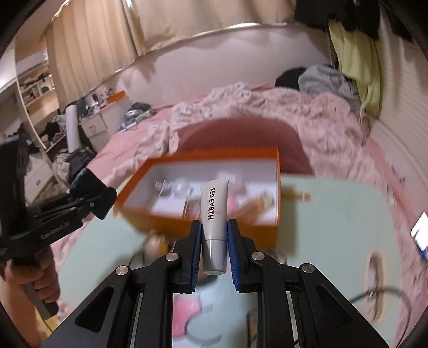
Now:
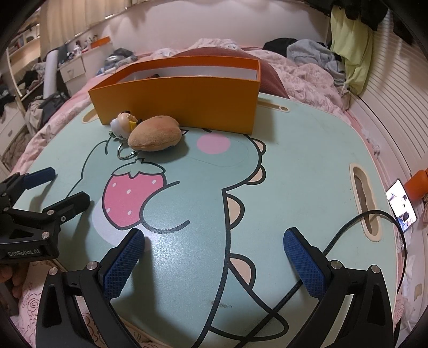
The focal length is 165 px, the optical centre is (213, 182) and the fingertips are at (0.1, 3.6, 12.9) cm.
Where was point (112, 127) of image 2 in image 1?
[146, 250]
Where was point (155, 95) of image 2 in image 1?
[180, 227]
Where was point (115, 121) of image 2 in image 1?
[148, 246]
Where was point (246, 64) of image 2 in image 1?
[264, 157]
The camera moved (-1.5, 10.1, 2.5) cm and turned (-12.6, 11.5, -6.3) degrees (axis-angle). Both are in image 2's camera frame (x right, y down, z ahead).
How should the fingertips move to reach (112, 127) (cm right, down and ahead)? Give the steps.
In image 1: (146, 250)
Lens distortion: too large to triangulate
Depth by eye ≈ 15.9 cm
Right of the camera ≈ -11.9 cm
Down from the camera ≈ -6.4 cm
Offset = (right, down, depth) - fingertips = (-11.9, -6.4, 15.9) - (0.1, 3.6, 12.9) = (-12.0, -10.0, 3.0) cm
Is that point where the fingertips would close? no
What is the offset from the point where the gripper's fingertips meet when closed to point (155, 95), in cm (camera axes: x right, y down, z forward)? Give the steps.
In image 1: (180, 227)
Lens distortion: too large to triangulate
Depth by eye ≈ 15.8 cm
Right of the camera ≈ -6.5 cm
Down from the camera ≈ -9.6 cm
Offset = (right, down, depth) - fingertips = (-6.5, -9.6, 15.8) - (0.1, 3.6, 12.9) = (-6.6, -13.2, 2.9) cm
Is that point where the fingertips would close? no
